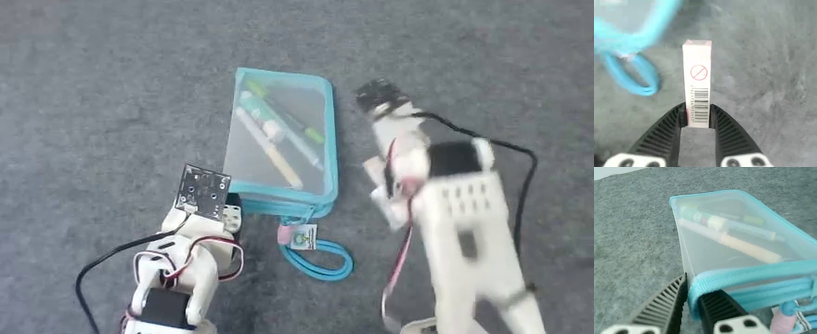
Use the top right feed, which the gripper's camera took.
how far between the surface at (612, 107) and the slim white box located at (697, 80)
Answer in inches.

Just about 6.3 inches.

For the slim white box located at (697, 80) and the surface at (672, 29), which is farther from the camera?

I'd go with the surface at (672, 29).

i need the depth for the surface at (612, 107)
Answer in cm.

The depth is 20.9 centimetres.

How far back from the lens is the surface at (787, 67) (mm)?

Around 210 millimetres.

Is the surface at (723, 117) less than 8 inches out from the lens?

yep

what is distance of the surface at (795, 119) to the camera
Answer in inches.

Approximately 9.2 inches.

